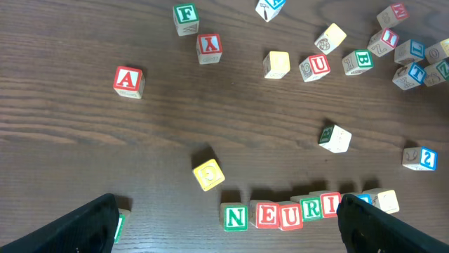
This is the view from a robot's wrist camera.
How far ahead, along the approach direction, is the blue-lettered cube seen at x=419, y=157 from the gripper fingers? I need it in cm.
roughly 22.0 centimetres
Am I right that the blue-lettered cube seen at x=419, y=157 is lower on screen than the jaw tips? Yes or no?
no
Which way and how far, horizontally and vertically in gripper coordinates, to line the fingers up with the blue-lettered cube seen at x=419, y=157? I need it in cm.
29.8 centimetres right, then 12.3 centimetres down
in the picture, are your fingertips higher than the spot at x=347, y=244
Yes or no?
yes
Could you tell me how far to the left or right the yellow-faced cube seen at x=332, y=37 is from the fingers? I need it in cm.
16.8 centimetres right
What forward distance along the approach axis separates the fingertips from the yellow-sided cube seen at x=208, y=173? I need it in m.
roughly 0.157 metres
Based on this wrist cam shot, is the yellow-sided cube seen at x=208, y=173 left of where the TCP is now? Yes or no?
yes
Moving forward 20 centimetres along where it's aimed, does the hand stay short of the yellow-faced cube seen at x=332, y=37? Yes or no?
yes
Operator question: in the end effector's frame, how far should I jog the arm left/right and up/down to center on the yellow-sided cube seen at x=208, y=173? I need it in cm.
2.2 centimetres left, then 10.3 centimetres down
